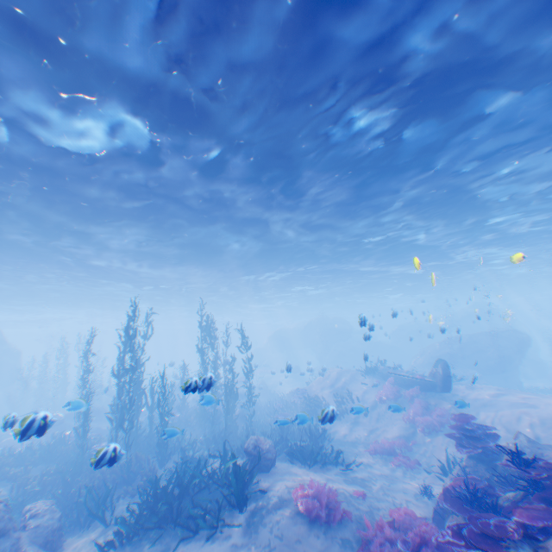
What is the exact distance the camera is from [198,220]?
50.5 ft

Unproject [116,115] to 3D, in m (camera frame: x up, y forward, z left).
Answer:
(4.87, 8.35, 4.82)

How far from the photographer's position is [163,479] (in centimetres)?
1211

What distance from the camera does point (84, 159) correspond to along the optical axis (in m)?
10.1

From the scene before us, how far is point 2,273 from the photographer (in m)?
22.2

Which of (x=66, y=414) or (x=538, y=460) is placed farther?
(x=66, y=414)

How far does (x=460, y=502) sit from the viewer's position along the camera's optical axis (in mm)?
7062

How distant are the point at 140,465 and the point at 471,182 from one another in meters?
20.9

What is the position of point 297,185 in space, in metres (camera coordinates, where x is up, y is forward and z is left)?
(4.16, 12.62, -0.97)

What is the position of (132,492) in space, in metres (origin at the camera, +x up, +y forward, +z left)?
(-8.88, 11.30, 5.88)

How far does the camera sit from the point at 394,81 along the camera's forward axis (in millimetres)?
7863

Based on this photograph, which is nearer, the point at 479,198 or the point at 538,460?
the point at 538,460

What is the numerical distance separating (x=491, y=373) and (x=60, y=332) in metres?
88.5

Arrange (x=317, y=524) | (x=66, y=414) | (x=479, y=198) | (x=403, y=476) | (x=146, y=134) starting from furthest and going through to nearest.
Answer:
(x=66, y=414) → (x=479, y=198) → (x=403, y=476) → (x=146, y=134) → (x=317, y=524)

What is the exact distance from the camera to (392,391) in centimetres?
1814

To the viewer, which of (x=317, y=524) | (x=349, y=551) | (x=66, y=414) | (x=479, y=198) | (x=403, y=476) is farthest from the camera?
(x=66, y=414)

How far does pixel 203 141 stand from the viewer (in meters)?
9.66

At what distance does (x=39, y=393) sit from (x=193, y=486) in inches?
1199

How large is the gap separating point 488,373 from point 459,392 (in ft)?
47.3

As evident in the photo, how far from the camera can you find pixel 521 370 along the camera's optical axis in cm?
3384

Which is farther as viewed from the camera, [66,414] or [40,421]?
[66,414]

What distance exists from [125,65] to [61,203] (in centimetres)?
874

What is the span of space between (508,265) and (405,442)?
89.5 feet
